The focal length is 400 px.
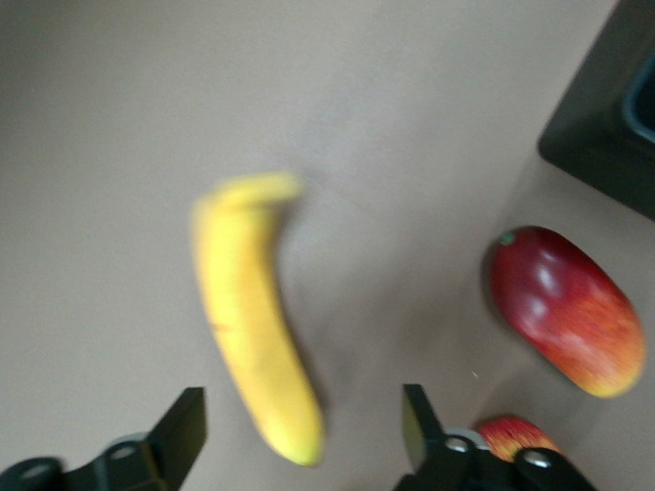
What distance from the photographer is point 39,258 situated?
286mm

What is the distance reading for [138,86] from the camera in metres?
0.279

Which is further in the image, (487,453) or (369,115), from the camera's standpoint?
(369,115)

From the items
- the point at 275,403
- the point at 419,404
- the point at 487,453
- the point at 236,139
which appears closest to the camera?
the point at 487,453

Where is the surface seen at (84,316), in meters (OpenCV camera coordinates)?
(-0.180, 0.049, 0.287)

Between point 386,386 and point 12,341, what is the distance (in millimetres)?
275

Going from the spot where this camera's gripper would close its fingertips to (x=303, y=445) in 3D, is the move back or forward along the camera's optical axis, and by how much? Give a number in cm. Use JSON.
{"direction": "forward", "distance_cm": 9.5}

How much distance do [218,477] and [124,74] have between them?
29.9 centimetres

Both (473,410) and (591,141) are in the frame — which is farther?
(473,410)

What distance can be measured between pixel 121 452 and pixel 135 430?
21.7 centimetres

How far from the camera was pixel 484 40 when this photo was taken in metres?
0.272

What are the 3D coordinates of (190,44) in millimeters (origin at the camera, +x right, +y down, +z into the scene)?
(-98, -144, 277)

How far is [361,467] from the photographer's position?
0.289 meters

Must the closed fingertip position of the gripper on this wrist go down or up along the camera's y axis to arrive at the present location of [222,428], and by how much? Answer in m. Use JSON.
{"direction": "down", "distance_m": 0.068}

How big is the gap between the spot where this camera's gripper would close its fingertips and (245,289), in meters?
0.112

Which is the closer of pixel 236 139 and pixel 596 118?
pixel 596 118

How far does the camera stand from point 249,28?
0.275m

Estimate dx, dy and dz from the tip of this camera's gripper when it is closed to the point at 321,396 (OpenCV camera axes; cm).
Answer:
(0.4, 4.4, 12.3)

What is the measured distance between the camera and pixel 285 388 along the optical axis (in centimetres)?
26.2

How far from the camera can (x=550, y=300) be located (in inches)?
9.02

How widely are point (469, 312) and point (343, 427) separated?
0.404 feet

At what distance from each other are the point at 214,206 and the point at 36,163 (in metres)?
0.135

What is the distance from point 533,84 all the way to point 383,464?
29.2 centimetres

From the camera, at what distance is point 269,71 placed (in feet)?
0.907

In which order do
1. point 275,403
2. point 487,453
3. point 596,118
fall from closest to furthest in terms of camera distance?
point 487,453
point 596,118
point 275,403

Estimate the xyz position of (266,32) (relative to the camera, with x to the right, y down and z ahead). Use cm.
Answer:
(-4.5, -15.2, 27.5)

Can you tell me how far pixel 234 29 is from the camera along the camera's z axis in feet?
0.903
